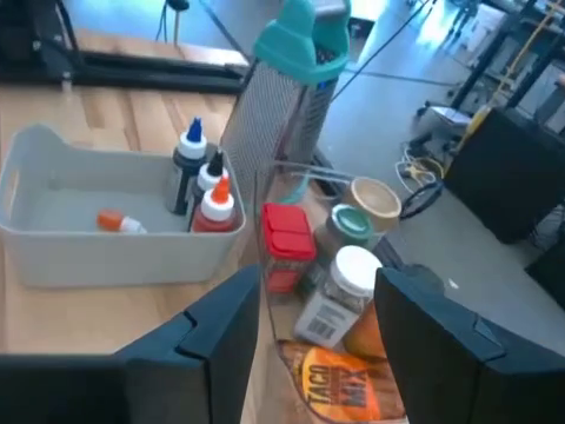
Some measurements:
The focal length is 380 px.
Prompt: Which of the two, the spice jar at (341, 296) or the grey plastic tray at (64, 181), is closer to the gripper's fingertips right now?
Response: spice jar

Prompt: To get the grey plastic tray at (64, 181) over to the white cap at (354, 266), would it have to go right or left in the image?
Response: right

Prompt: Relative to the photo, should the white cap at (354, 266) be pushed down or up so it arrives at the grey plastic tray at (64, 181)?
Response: up

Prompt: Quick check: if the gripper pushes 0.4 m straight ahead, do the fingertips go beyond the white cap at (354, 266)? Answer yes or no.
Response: Yes

